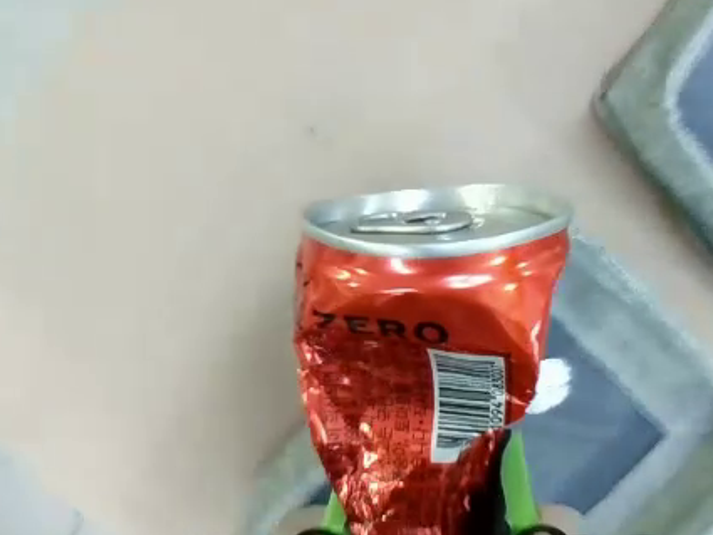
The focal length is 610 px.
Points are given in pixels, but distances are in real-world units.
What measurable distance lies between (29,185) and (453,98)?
280 millimetres

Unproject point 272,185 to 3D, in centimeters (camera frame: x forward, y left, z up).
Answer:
(36.2, 5.0, 5.0)

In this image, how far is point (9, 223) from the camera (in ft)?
1.22

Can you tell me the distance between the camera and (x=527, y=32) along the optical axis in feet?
1.12

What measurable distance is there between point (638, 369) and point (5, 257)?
432 mm

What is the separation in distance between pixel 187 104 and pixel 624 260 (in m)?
0.29

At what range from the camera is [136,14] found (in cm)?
34.7

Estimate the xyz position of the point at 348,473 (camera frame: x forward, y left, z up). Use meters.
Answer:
(0.114, 0.002, -0.040)

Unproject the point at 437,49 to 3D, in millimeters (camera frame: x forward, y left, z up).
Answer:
(346, -46, 131)

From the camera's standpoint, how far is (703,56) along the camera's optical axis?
0.33 metres

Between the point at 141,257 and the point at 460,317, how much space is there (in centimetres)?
31.1

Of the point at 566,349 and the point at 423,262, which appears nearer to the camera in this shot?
the point at 423,262

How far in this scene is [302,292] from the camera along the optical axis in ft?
0.36

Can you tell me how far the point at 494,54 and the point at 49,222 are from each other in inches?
11.89

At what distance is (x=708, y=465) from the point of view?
342 millimetres

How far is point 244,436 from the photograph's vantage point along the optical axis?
1.270ft

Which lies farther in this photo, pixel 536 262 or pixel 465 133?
pixel 465 133

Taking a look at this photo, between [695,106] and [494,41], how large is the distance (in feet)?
0.44

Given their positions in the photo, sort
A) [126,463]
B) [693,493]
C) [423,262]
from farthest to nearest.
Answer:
1. [126,463]
2. [693,493]
3. [423,262]

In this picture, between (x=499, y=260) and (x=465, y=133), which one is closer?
(x=499, y=260)

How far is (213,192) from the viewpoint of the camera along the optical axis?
0.36 m

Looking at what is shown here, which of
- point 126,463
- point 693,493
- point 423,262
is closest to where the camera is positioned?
point 423,262

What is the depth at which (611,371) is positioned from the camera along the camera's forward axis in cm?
36.3
